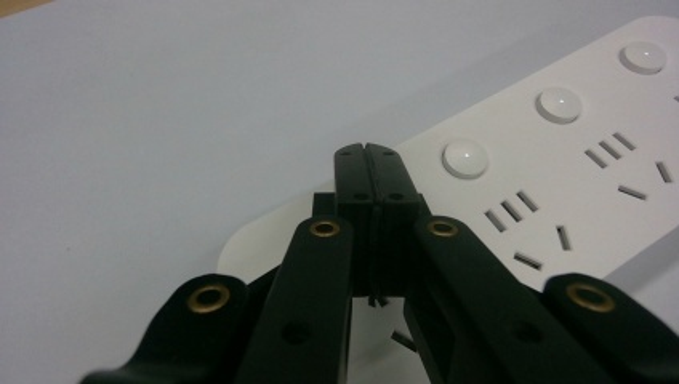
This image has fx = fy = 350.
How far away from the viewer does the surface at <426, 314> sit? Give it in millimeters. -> 73
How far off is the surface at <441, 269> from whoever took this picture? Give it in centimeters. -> 6.4
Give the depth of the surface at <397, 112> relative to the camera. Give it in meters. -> 0.169
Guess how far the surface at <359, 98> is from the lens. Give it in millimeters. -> 175
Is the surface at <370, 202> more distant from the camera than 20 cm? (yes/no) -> No
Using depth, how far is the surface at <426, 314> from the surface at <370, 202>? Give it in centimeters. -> 2.7
